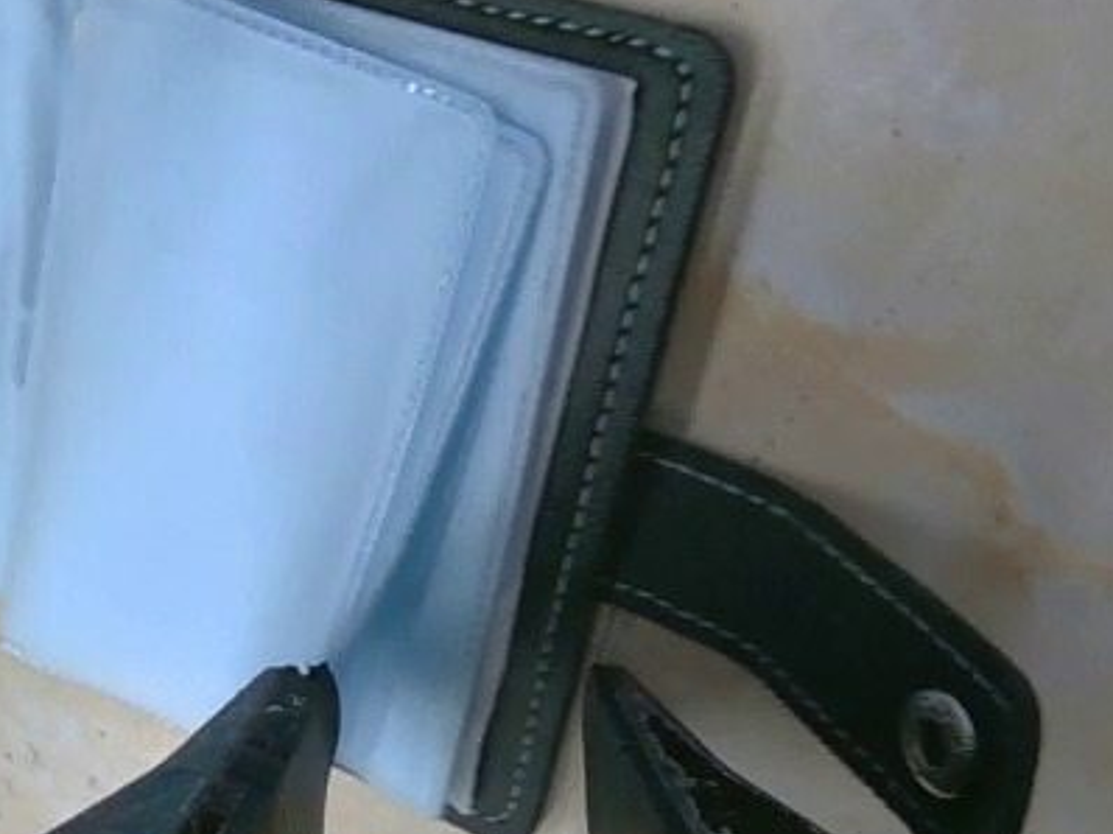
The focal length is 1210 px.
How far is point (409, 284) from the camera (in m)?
0.13
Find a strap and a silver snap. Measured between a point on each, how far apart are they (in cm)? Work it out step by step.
Strap: at (739, 566), depth ≈ 13.3 cm
Silver snap: at (938, 729), depth ≈ 12.7 cm
Difference in the image plane ≈ 2.6 cm
Depth difference = 13.3 - 12.7 = 0.6 cm
Total distance = √(difference in the image plane² + depth difference²) = √(2.6² + 0.6²) = 2.7 cm
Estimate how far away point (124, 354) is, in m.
0.15
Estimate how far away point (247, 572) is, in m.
0.15
